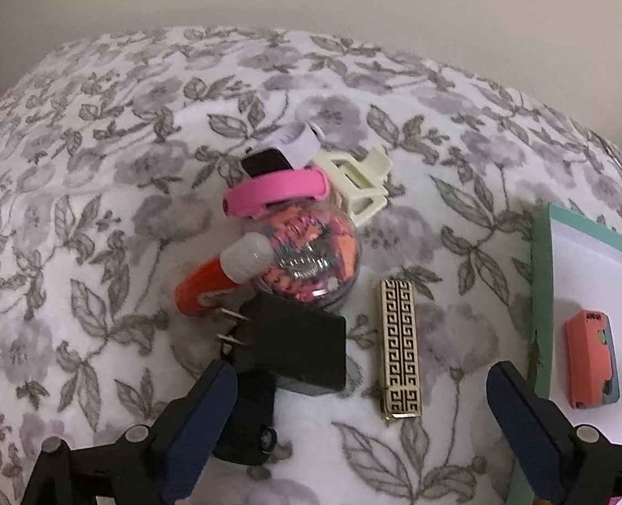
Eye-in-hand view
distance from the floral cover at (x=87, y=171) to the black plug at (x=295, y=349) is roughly 26.6 cm
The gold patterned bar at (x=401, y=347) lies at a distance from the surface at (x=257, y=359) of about 8.0 cm.
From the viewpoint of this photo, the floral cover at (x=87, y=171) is 26.2 cm away.
